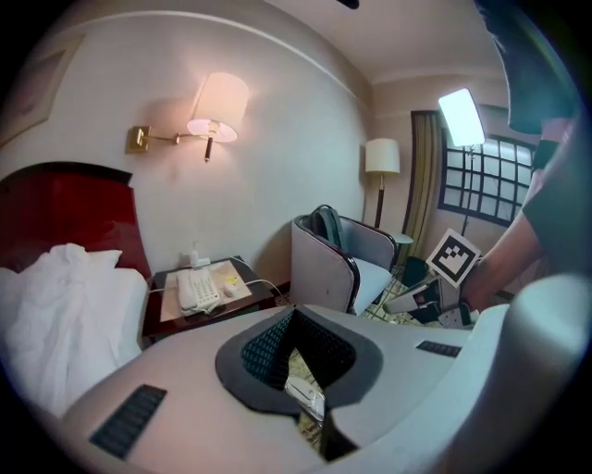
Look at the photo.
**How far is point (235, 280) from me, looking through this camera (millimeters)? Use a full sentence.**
From the viewpoint of this photo, point (235, 280) is 612 millimeters away.

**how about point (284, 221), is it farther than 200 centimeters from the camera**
No

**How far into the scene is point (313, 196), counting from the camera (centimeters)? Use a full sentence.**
Point (313, 196) lies at roughly 119.7 centimeters from the camera.

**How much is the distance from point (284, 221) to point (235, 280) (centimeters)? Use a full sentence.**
The straight-line distance between point (284, 221) and point (235, 280) is 58.9 centimeters.

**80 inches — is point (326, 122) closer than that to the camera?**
Yes

